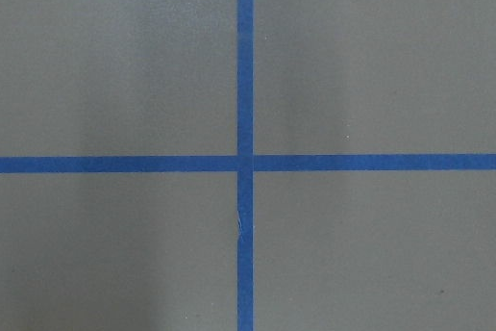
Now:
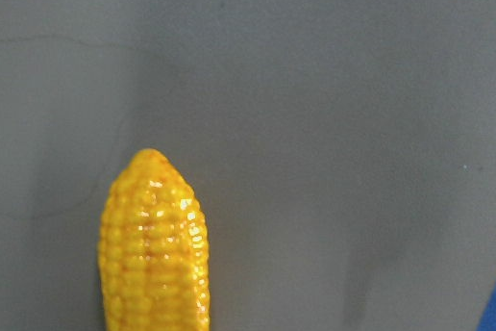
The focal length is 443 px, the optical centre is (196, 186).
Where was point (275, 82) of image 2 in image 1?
[57, 303]
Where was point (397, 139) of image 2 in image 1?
[141, 313]
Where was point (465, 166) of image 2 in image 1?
[189, 317]
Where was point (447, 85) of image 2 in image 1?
[158, 274]
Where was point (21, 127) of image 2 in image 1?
out of view
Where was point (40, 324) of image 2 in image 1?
out of view
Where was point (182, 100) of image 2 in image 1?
[7, 329]
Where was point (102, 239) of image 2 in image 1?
out of view
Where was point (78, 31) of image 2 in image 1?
out of view
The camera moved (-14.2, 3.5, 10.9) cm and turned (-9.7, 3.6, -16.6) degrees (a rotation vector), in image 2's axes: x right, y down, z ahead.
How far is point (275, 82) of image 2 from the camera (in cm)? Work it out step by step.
Same point in image 1: (57, 303)
Lens distortion: small
Without the rotation = (57, 303) rotated by (9.7, -3.6, 16.6) degrees = (12, 180)
Disparity in x = 12 - 275 = -263 px
Pixels from centre = 12 - 196 = -184 px
Depth = (focal length * move right - pixels from centre * move ahead) / disparity = (443 * (-14.2) - (-184) * 10.9) / (-263) = (-6290.6 - (-2005.6)) / (-263) = -4285 / (-263) = 16.3 cm
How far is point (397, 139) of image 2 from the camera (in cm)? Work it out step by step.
Same point in image 1: (141, 313)
Lens distortion: small
Without the rotation = (141, 313) rotated by (9.7, -3.6, 16.6) degrees = (92, 213)
Disparity in x = 92 - 397 = -305 px
Pixels from centre = 92 - 196 = -104 px
Depth = (focal length * move right - pixels from centre * move ahead) / disparity = (443 * (-14.2) - (-104) * 10.9) / (-305) = (-6290.6 - (-1133.6)) / (-305) = -5157 / (-305) = 16.9 cm
